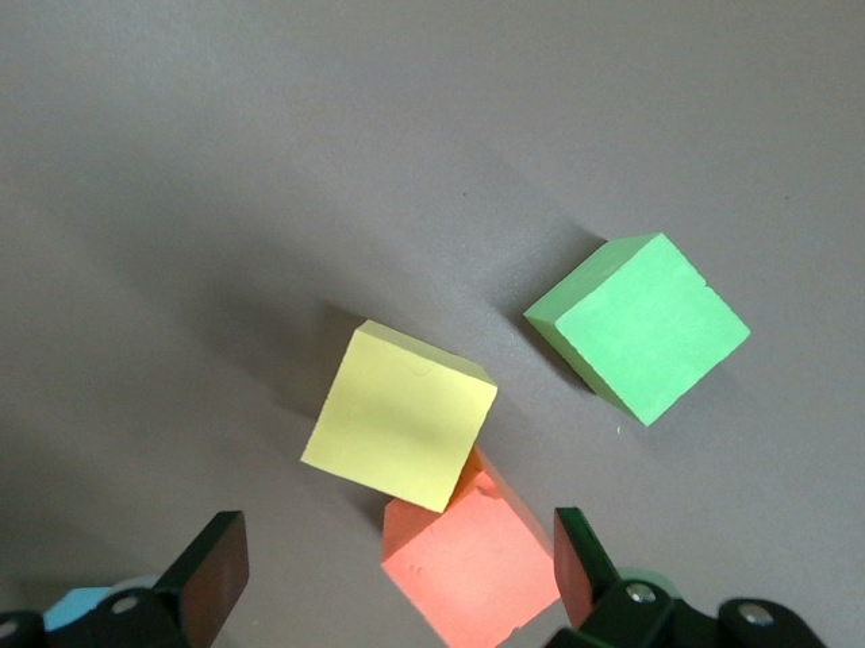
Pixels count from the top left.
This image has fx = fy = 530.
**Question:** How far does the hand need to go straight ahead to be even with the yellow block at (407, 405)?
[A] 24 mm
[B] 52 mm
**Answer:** B

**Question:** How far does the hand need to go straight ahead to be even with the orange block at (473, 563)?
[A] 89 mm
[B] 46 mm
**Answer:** B

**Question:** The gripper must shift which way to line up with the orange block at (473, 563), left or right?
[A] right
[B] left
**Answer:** A

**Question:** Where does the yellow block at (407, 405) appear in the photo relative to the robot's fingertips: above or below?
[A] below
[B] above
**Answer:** B

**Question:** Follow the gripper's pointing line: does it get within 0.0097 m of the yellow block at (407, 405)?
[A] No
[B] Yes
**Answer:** A

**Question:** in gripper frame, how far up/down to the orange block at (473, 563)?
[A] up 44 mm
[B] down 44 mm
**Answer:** B

